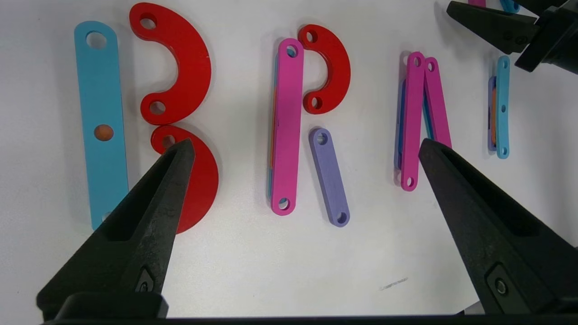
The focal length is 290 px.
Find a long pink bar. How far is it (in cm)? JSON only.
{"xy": [416, 60], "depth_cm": 27.4}
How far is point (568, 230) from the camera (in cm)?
45.7
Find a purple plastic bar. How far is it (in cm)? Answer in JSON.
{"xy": [319, 136], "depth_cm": 24.1}
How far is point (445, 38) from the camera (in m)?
0.301
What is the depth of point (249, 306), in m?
0.226
